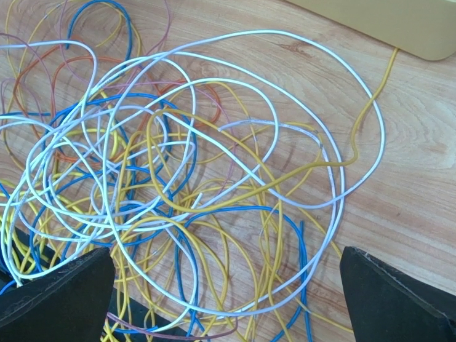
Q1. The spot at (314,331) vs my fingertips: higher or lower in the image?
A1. Lower.

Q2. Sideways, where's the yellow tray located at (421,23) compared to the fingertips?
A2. Right 10.4 cm.

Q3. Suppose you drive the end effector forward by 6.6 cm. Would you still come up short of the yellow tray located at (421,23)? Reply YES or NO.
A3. YES.

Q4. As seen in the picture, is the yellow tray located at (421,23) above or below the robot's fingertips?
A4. Above.

